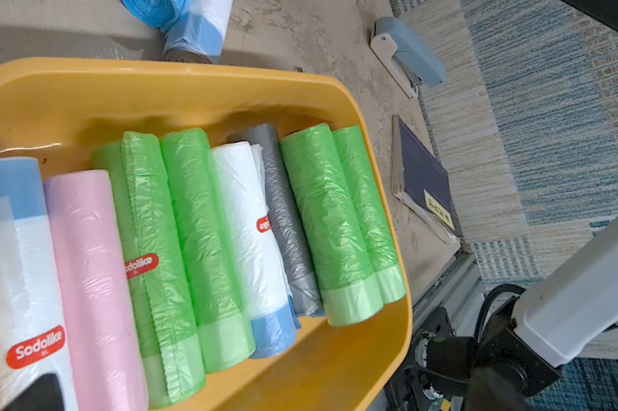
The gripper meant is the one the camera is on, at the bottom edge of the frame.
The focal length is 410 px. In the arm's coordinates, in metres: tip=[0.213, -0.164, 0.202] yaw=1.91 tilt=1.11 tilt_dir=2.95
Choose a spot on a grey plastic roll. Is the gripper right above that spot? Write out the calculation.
Grey plastic roll: pixel (282, 204)
Where the gripper would land: (6, 365)
Gap right in the picture ~ 0.163 m
Gap up in the picture ~ 0.109 m
Picture right, in the arm's axes = (cos(yaw), sin(yaw)) = (cos(1.91), sin(1.91)) = (-0.333, 0.943)
Picture up, in the arm's axes = (-sin(yaw), cos(yaw)) = (-0.943, -0.333)
Move = gap right * picture right + gap up * picture up = 0.163 * (-0.333, 0.943) + 0.109 * (-0.943, -0.333) = (-0.157, 0.117) m
Target = tip + move = (0.213, -0.164) + (-0.157, 0.117) = (0.056, -0.047) m
Length of the move = sqrt((-0.157)**2 + 0.117**2) = 0.196 m
Lined up (within 0.02 m)? 0.196 >= 0.02, so no
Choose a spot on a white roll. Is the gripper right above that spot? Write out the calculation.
White roll: pixel (18, 320)
Where the gripper would land: (6, 365)
Gap right in the picture ~ -0.014 m (as if seen from straight overhead; perspective puts the point's pixel right of the landing spot)
Gap up in the picture ~ 0.019 m
Picture right, in the arm's axes = (cos(yaw), sin(yaw)) = (cos(1.91), sin(1.91)) = (-0.333, 0.943)
Picture up, in the arm's axes = (-sin(yaw), cos(yaw)) = (-0.943, -0.333)
Move = gap right * picture right + gap up * picture up = -0.014 * (-0.333, 0.943) + 0.019 * (-0.943, -0.333) = (-0.013, -0.020) m
Target = tip + move = (0.213, -0.164) + (-0.013, -0.020) = (0.200, -0.184) m
Length of the move = sqrt((-0.013)**2 + (-0.020)**2) = 0.024 m
Lined up (within 0.02 m)? 0.024 >= 0.02, so no
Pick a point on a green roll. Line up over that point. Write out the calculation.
Green roll: pixel (224, 325)
Where the gripper would land: (6, 365)
Gap right in the picture ~ 0.108 m
Gap up in the picture ~ 0.021 m
Picture right, in the arm's axes = (cos(yaw), sin(yaw)) = (cos(1.91), sin(1.91)) = (-0.333, 0.943)
Picture up, in the arm's axes = (-sin(yaw), cos(yaw)) = (-0.943, -0.333)
Move = gap right * picture right + gap up * picture up = 0.108 * (-0.333, 0.943) + 0.021 * (-0.943, -0.333) = (-0.056, 0.095) m
Target = tip + move = (0.213, -0.164) + (-0.056, 0.095) = (0.157, -0.069) m
Length of the move = sqrt((-0.056)**2 + 0.095**2) = 0.110 m
Lined up before the move (within 0.02 m)? 0.110 >= 0.02, so no
